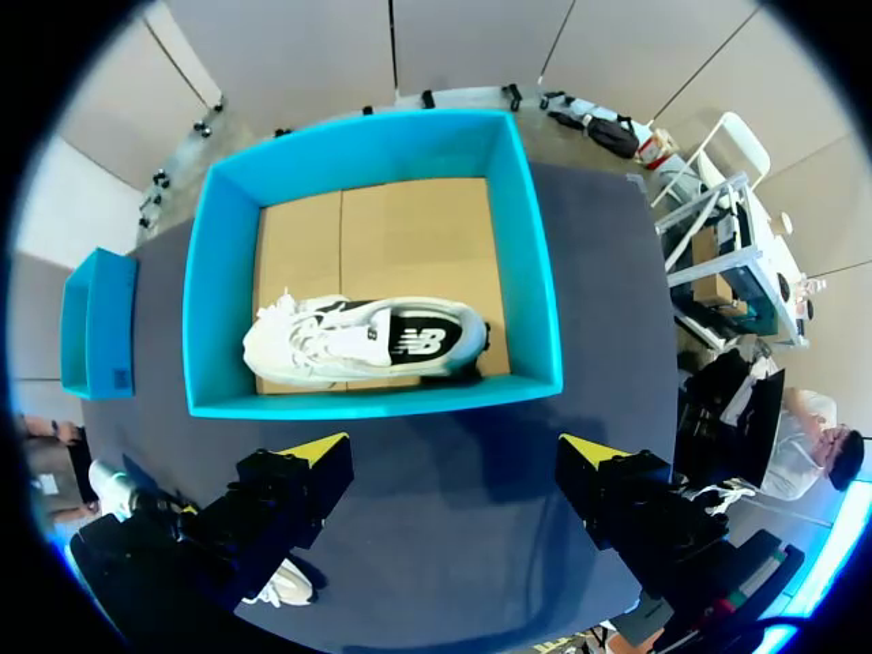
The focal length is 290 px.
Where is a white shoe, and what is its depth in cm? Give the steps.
Position in the image: (361, 342)
Endpoints: (364, 381), (366, 300)
Apparent size = sqrt((366 - 364)^2 + (381 - 300)^2) = 81 px
Real size: about 7.6 cm
Distance from the camera = focal length * real size / apparent size = 290 * 7.6 / 81 = 27.2 cm
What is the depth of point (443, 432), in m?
0.353
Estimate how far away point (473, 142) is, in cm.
29.5
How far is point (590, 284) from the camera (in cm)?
38.6
